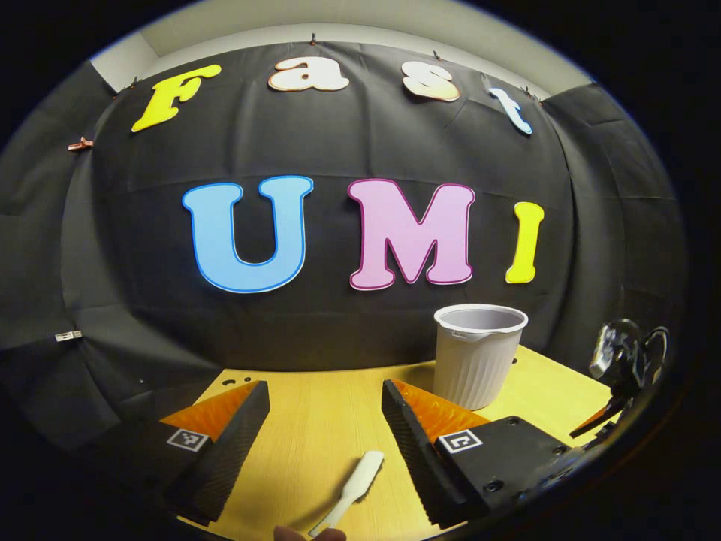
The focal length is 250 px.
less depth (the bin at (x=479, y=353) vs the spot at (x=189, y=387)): The bin at (x=479, y=353).
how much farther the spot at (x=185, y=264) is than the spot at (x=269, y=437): 10.3 cm.
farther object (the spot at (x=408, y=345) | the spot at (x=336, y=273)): The spot at (x=408, y=345).
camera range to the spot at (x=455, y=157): 54.0 cm.
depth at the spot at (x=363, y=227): 51.5 cm.
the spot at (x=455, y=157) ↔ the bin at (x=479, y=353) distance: 53.1 cm.
